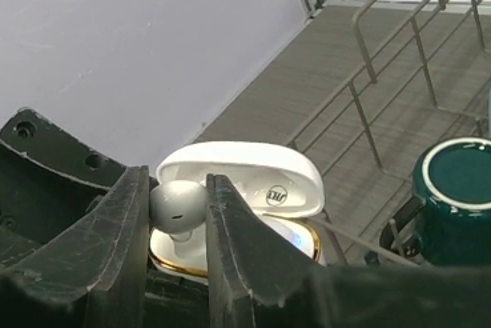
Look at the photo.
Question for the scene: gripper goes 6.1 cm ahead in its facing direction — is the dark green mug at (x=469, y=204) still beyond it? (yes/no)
Yes.
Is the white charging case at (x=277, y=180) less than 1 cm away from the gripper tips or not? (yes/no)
No.
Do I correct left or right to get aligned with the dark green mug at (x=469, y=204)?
right
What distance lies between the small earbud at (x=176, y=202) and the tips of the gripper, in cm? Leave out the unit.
0.9
